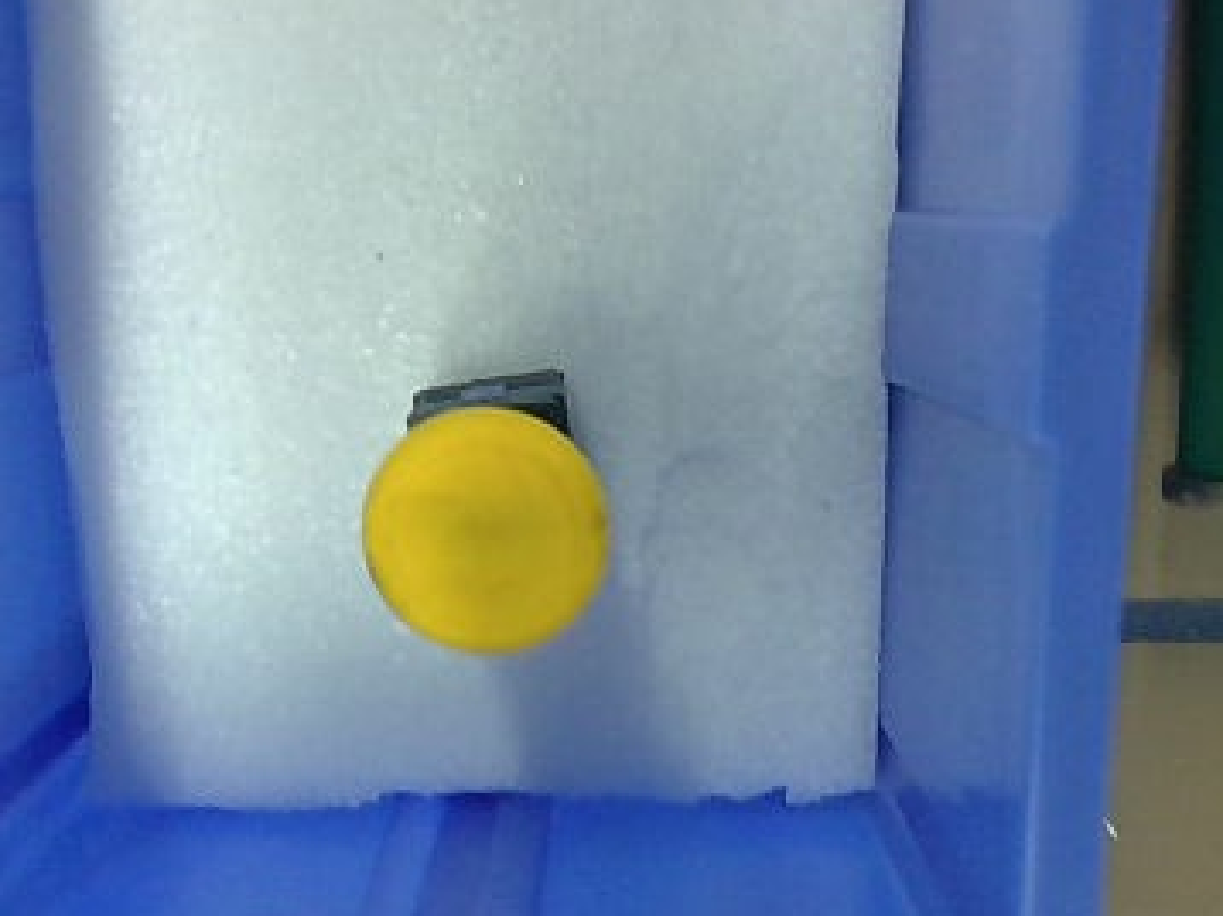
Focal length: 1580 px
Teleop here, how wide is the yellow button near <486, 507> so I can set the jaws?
3.8cm.
